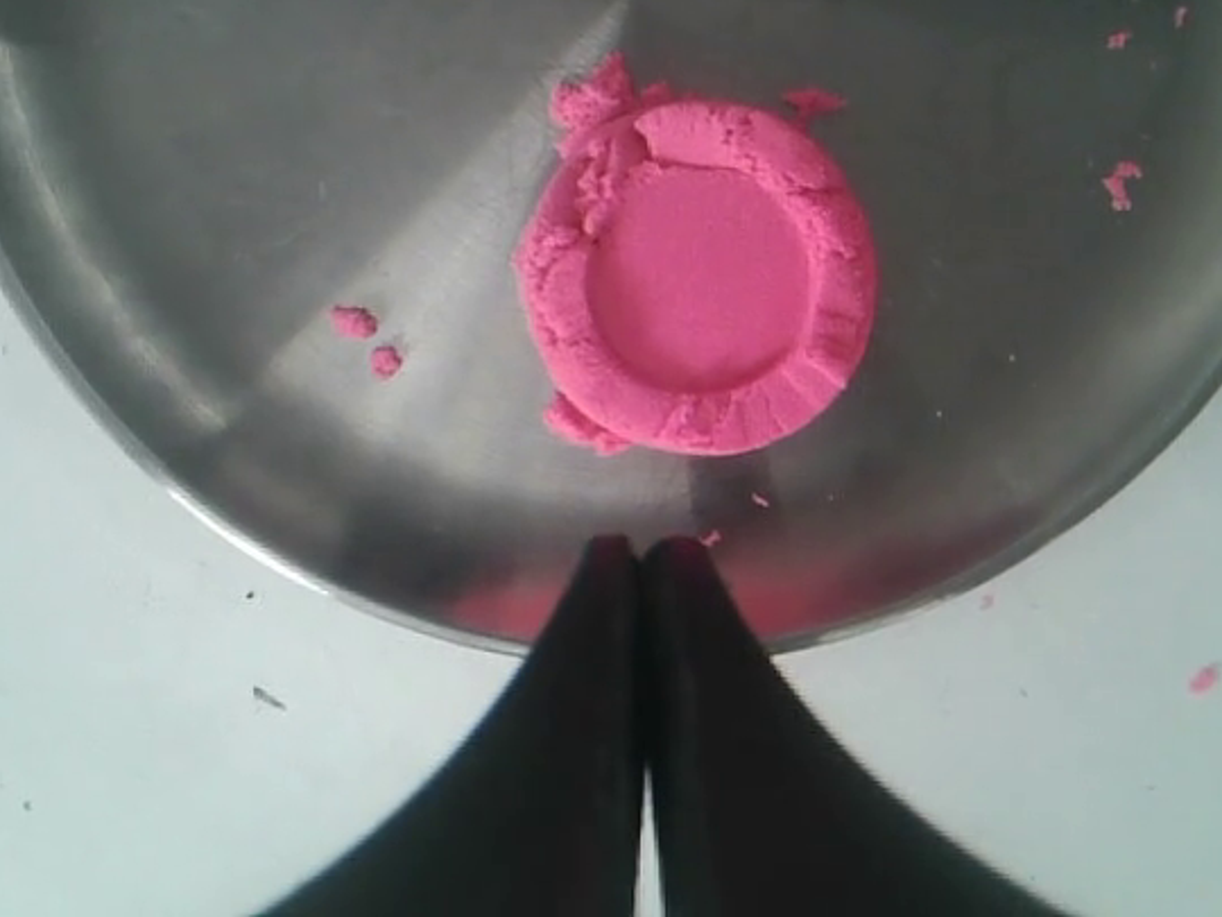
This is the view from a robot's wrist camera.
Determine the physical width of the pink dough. 6.2cm
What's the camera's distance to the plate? 21.6cm
